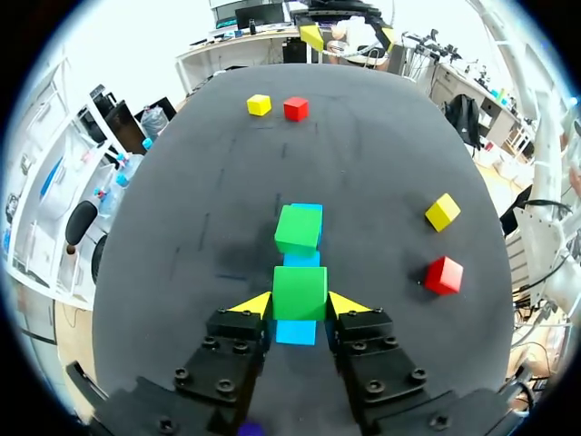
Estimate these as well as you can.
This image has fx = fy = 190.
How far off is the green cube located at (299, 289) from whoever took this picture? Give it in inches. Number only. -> 4.0
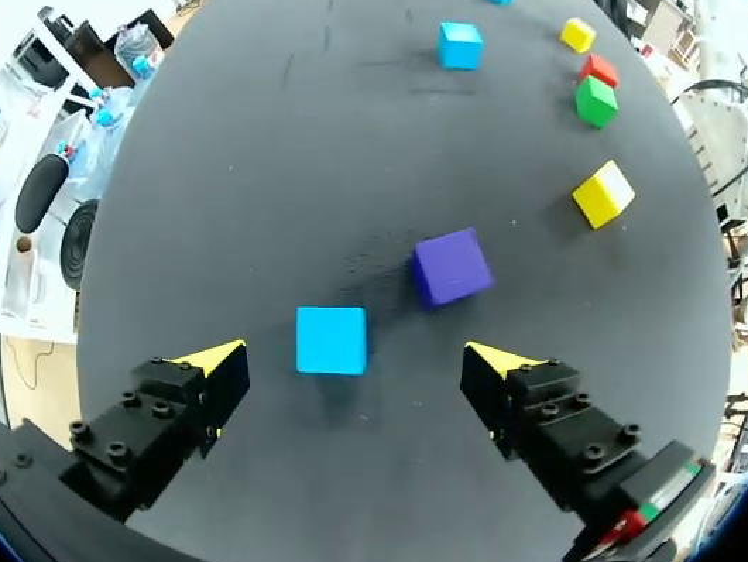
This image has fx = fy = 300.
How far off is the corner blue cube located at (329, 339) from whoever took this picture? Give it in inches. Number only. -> 5.0
